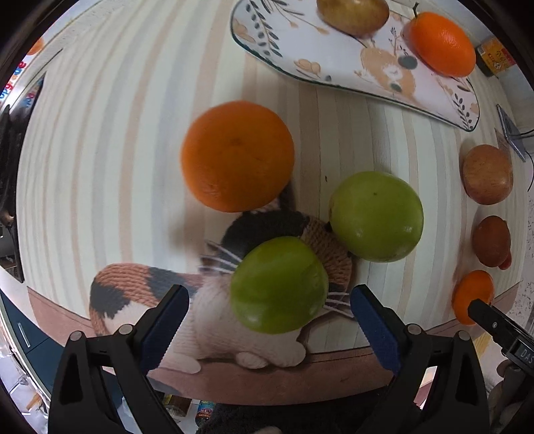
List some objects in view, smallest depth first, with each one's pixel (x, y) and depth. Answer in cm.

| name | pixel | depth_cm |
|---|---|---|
| orange fruit | [237, 156] | 8.5 |
| green apple | [378, 217] | 9.0 |
| green apple | [281, 285] | 9.6 |

